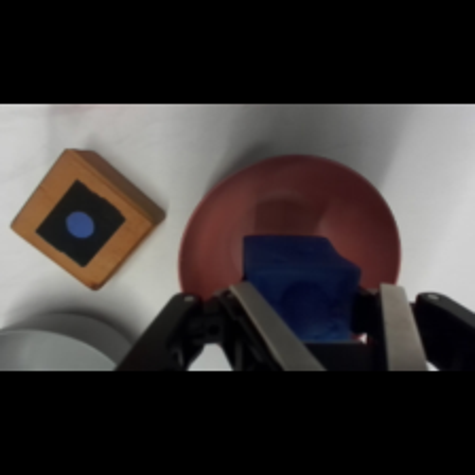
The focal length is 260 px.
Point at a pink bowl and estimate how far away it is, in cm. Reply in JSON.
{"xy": [295, 196], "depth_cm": 24.0}
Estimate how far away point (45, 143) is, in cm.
23.0
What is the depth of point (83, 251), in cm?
21.6
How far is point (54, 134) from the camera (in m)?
0.23
